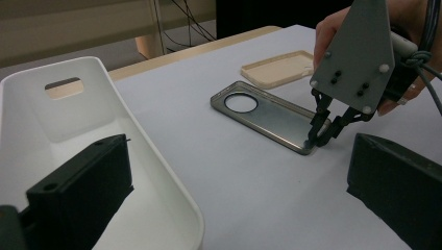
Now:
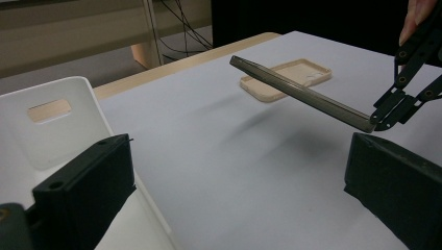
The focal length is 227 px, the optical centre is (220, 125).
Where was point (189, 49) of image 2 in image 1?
[192, 42]
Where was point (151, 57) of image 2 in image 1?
[155, 50]
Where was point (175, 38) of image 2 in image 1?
[179, 31]
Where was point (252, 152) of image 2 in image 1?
[250, 132]
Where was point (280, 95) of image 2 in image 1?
[279, 83]
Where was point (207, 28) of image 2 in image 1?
[212, 22]
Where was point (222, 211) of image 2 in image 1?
[220, 181]
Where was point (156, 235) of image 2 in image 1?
[160, 199]
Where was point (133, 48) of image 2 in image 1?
[138, 40]
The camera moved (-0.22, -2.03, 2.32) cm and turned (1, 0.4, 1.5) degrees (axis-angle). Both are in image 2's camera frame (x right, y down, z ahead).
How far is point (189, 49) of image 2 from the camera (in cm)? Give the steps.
Match in image 1: (192, 42)
Lens distortion: small
Without the rotation = (192, 42) rotated by (-1, -0.4, -1.5) degrees = (188, 47)
Shift in y = 47 - 49 = -2 px, too small to triangulate
Estimated depth ≈ 221.2 cm
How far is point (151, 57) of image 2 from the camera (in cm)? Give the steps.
Match in image 1: (155, 50)
Lens distortion: small
Without the rotation = (155, 50) rotated by (-1, -0.4, -1.5) degrees = (152, 56)
Shift in x = 152 - 151 = 1 px, too small to triangulate
Estimated depth ≈ 180.4 cm
